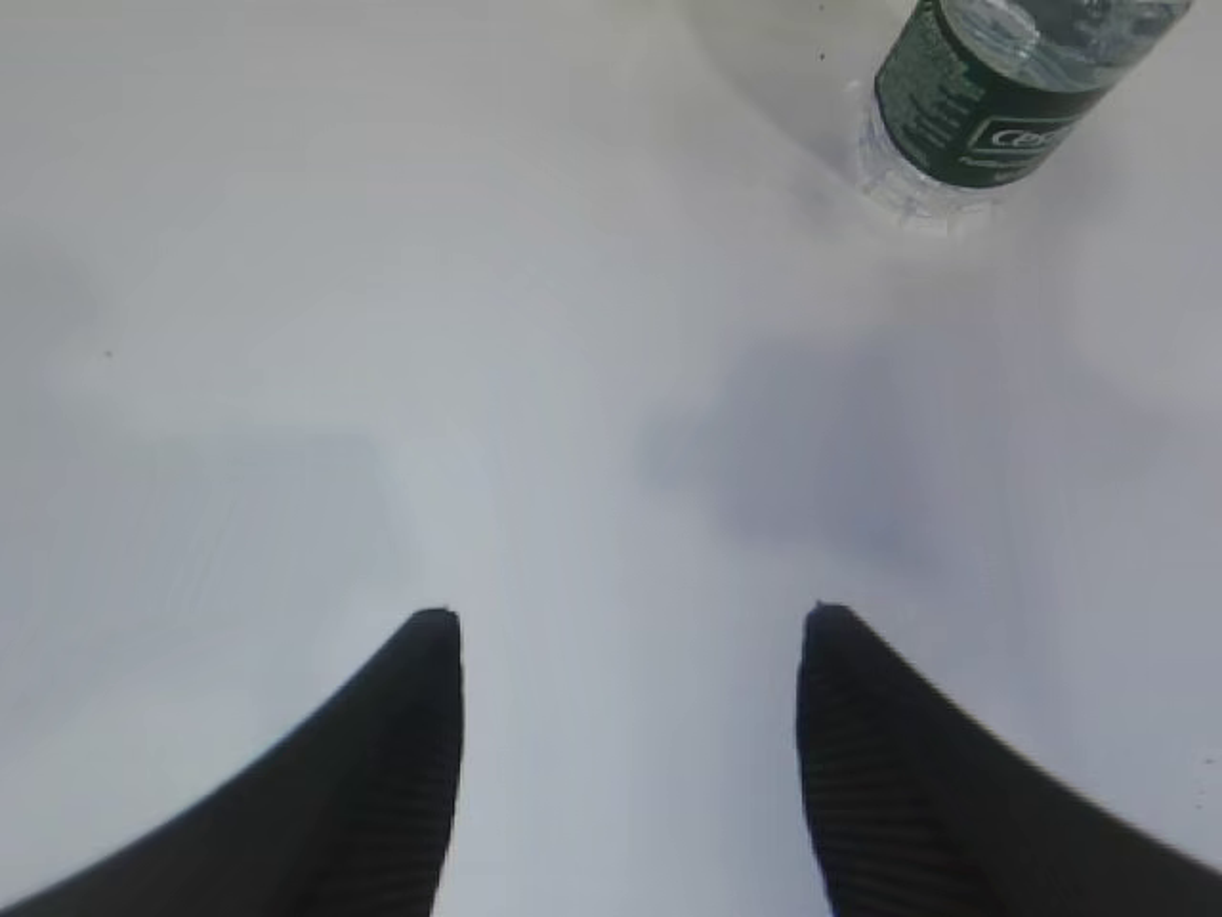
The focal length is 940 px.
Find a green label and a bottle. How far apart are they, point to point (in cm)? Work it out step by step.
Green label: at (969, 125), depth ≈ 26.9 cm
Bottle: at (986, 81), depth ≈ 25.3 cm
Difference in the image plane ≈ 0.7 cm
Depth difference = 26.9 − 25.3 = 1.6 cm
Total distance = √(difference in the image plane² + depth difference²) = √(0.7² + 1.6²) = 1.7 cm
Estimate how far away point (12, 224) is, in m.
0.312
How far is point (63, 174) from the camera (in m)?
0.317
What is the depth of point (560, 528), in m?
0.295
